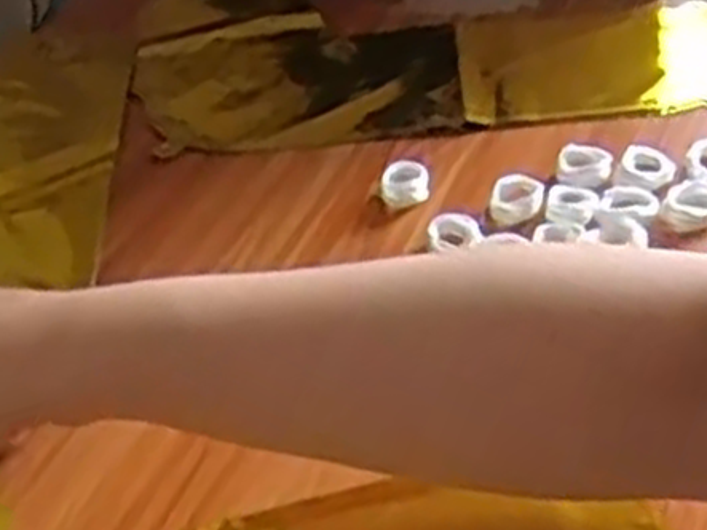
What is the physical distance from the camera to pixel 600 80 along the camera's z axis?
0.773 m

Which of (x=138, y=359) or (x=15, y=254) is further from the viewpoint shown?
(x=15, y=254)

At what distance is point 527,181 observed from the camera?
2.053 feet

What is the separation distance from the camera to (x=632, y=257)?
40.8 cm

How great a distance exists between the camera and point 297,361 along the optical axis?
41.6 cm

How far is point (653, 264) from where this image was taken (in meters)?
0.405

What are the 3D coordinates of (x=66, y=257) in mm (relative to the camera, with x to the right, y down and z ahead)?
(-149, -5, 658)

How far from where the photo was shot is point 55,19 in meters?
0.955

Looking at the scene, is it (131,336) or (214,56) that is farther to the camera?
(214,56)

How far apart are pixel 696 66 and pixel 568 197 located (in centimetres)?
16.0

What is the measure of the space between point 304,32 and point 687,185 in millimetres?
301

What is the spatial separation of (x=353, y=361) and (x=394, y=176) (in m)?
0.245

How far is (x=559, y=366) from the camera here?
0.400 meters

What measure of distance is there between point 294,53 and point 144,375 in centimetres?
40.7

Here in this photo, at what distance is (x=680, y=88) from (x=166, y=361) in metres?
0.397

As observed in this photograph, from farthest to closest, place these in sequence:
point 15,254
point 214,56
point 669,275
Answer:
point 214,56, point 15,254, point 669,275

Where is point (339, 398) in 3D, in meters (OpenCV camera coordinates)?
(-0.004, 0.044, 0.422)

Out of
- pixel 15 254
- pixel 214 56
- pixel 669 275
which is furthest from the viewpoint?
pixel 214 56

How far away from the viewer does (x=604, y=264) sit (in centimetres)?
40.3

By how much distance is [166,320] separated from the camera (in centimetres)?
41.7

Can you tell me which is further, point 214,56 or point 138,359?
point 214,56

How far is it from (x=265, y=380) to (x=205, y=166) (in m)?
0.295

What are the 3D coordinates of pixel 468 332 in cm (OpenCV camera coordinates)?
(3.8, 2.2, 40.3)
